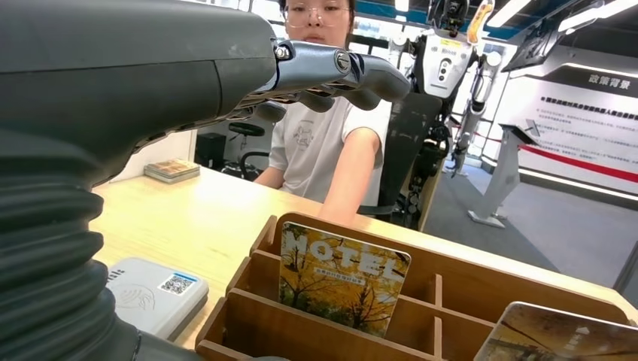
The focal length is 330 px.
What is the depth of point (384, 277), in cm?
13.6
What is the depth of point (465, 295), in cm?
18.1
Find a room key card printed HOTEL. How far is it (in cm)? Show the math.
Location: (341, 274)
Edge pixels: (280, 264), (398, 296)
Apparent size = √((398 − 280)² + (296 − 264)²) = 122 px
Actual size ≈ 5.3 cm
Distance from the camera = focal length × actual size ÷ apparent size = 330 × 5.3 ÷ 122 = 14.3 cm
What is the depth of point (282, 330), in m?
0.148
